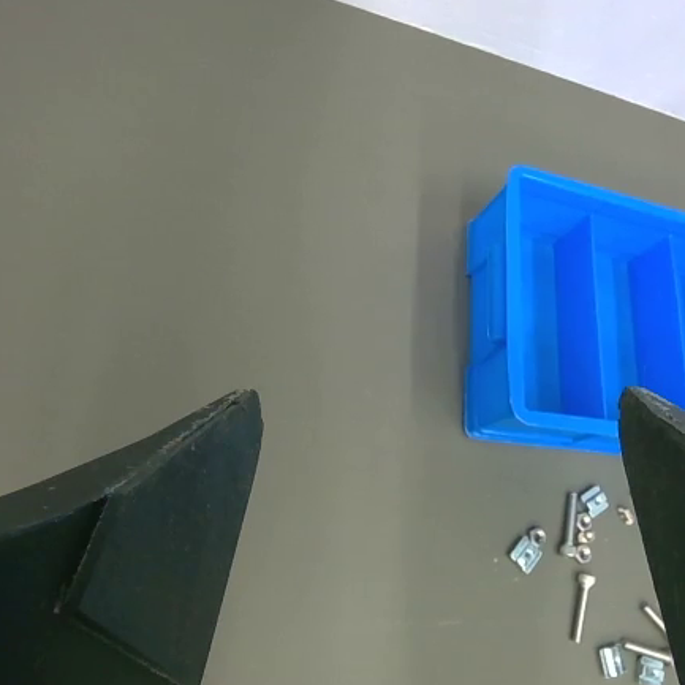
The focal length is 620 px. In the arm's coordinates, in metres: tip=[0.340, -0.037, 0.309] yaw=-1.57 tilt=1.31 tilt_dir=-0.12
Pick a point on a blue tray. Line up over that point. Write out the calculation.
Blue tray: at (563, 339)
Spot straight below the gripper: (264, 523)
Gap right in the image ~ 0.227 m
Gap up in the image ~ 0.156 m
Image right, in the arm's axes = (cos(yaw), sin(yaw)) = (cos(-1.57), sin(-1.57)) = (0.001, -1.000)
Image up, in the arm's axes = (-sin(yaw), cos(yaw)) = (1.000, 0.001)
Move = gap right * image right + gap up * image up = 0.227 * (0.001, -1.000) + 0.156 * (1.000, 0.001) = (0.156, -0.227) m
Goal = tip + move = (0.340, -0.037) + (0.156, -0.227) = (0.496, -0.264) m
Length of the move = sqrt(0.156**2 + (-0.227)**2) = 0.275 m
Lined up before moving (within 0.02 m)? 0.275 >= 0.02, so no
